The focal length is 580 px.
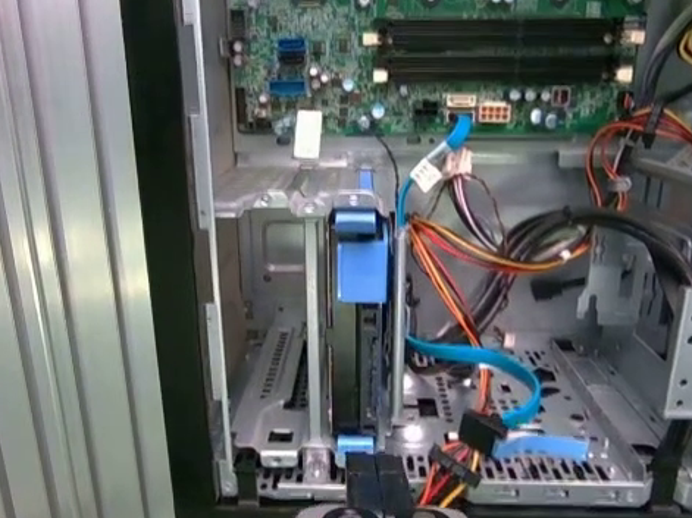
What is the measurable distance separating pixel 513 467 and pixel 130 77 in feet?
0.773

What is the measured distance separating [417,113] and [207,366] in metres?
0.196

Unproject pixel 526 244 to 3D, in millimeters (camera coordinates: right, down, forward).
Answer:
(106, -9, 341)

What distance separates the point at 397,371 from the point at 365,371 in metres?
0.017

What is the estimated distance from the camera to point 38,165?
397 millimetres

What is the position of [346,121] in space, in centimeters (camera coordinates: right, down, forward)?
(0.0, -8.6, 36.0)

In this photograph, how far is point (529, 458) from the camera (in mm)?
285

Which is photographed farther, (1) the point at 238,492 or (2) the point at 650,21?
(2) the point at 650,21

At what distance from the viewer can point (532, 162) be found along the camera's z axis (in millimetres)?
376

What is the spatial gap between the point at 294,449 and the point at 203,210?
12.1cm

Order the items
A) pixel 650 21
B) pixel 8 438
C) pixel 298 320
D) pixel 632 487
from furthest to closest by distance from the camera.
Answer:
1. pixel 8 438
2. pixel 298 320
3. pixel 650 21
4. pixel 632 487

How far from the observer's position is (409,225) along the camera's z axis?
34.5 centimetres

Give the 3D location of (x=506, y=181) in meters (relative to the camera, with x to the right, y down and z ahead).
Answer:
(0.105, -0.051, 0.381)

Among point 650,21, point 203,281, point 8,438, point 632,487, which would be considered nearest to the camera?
point 203,281

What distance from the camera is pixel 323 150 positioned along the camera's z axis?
37.4 cm

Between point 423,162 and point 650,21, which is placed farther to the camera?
point 650,21

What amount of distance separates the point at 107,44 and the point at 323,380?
267 mm

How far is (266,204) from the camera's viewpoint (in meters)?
0.234

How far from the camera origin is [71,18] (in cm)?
36.9

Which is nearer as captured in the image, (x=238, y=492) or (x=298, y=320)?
(x=238, y=492)

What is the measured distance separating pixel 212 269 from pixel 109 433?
296 mm

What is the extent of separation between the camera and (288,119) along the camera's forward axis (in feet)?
1.180

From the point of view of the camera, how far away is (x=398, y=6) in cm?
34.0
